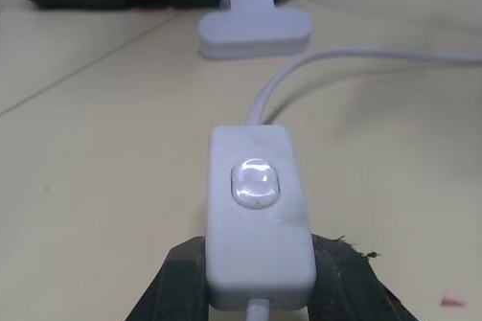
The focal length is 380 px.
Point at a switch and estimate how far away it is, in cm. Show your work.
Location: (258, 207)
Opposite edges: (207, 218), (308, 216)
Apparent size = sqrt((308 - 207)^2 + (218 - 216)^2) = 101 px
True size: about 2.3 cm
Depth = focal length * true size / apparent size = 380 * 2.3 / 101 = 8.7 cm
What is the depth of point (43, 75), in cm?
24.2
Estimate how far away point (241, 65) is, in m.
0.237
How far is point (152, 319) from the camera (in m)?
0.066
